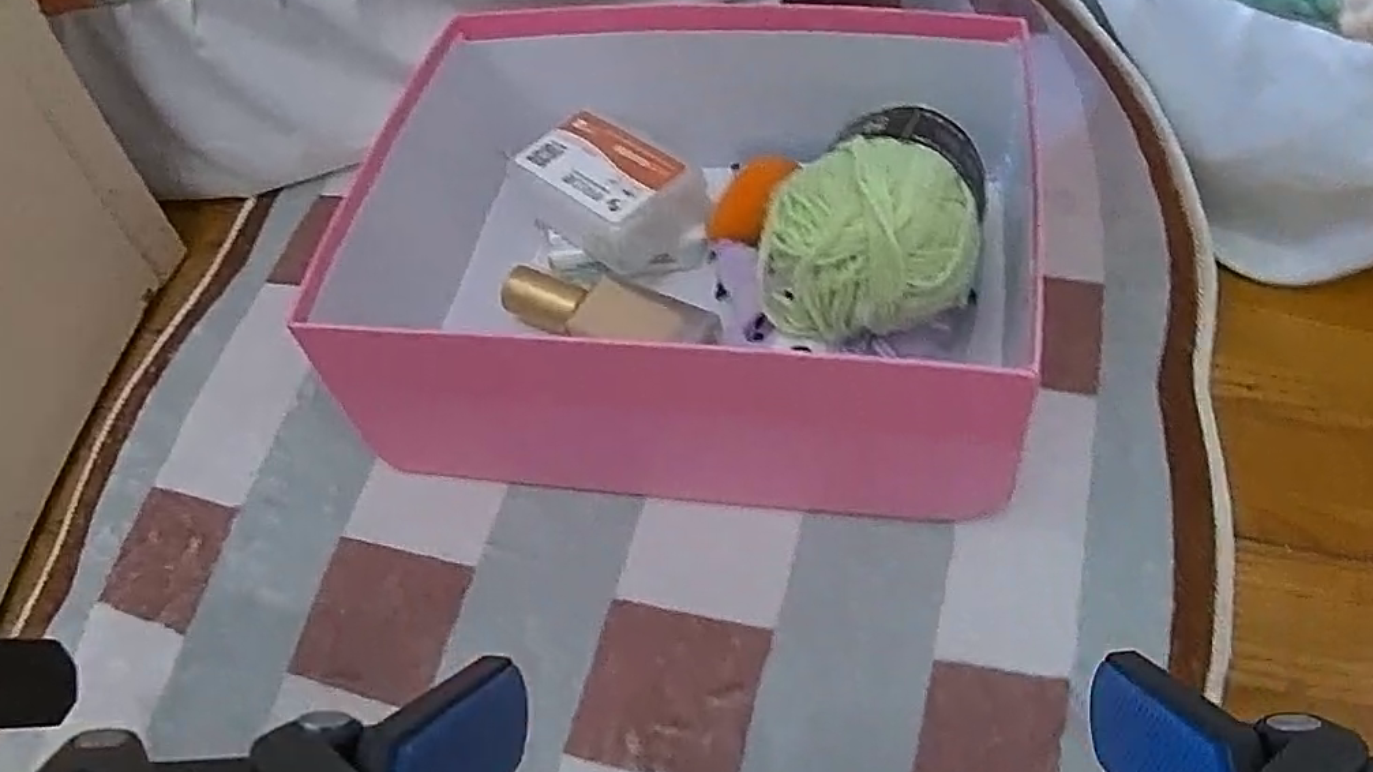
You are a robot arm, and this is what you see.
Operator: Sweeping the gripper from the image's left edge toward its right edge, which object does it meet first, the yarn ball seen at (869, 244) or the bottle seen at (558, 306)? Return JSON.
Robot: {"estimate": "the bottle"}
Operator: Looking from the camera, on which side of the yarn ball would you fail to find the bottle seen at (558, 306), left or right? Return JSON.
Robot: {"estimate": "right"}
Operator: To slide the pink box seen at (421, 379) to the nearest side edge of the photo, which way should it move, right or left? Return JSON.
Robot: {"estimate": "left"}
